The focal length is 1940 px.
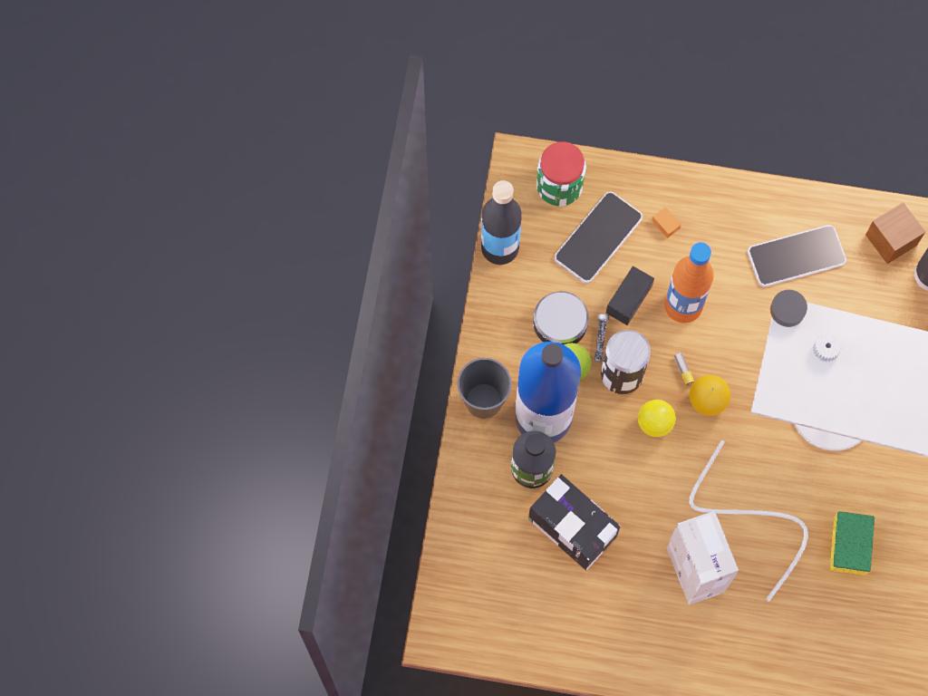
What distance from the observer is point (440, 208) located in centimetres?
403.2

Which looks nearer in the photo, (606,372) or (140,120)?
(606,372)

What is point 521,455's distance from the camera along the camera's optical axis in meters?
2.84

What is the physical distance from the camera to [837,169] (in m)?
4.06

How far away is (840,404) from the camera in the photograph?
279.3 centimetres

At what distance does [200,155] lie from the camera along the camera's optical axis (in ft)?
13.35

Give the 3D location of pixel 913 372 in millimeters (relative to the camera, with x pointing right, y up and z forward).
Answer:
(651, -36, 2808)

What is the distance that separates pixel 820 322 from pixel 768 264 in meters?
0.24

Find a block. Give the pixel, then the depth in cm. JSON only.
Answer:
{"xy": [666, 222], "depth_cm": 305.8}

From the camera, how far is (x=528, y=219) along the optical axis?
10.102 ft

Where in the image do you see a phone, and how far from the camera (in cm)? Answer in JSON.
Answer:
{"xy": [598, 237], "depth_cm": 306.1}

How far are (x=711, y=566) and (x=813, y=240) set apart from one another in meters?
0.61

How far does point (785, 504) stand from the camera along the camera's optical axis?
2.93m

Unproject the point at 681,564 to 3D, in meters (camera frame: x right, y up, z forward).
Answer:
(0.318, -0.315, 2.831)

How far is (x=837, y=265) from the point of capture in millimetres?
3048

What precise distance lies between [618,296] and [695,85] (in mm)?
1246

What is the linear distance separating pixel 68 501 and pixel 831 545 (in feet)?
5.32

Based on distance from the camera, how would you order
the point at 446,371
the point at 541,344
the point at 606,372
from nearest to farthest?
the point at 541,344
the point at 606,372
the point at 446,371

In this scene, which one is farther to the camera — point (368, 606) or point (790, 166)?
point (790, 166)
